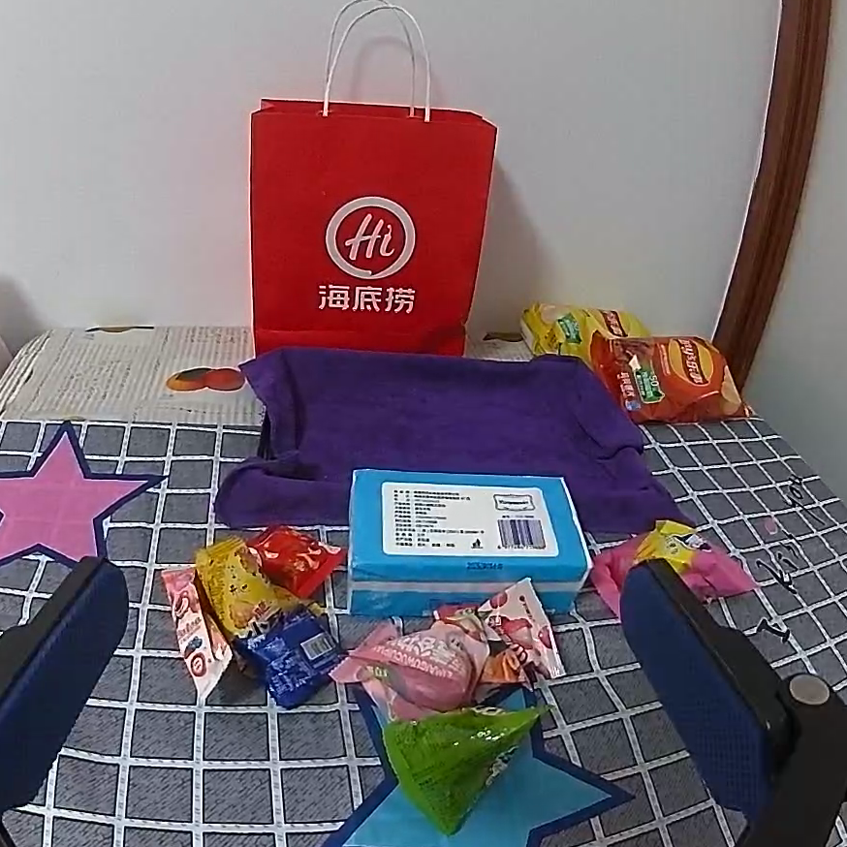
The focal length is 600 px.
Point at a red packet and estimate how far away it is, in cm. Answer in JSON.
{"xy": [291, 557], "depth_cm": 38.8}
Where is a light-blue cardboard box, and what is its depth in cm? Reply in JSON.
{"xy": [431, 540], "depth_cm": 36.6}
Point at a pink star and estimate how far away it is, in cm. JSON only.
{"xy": [48, 509], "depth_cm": 42.4}
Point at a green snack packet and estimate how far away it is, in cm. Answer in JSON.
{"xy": [442, 759], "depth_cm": 26.1}
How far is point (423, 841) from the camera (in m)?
0.246
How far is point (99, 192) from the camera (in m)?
0.601
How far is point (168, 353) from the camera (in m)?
0.642
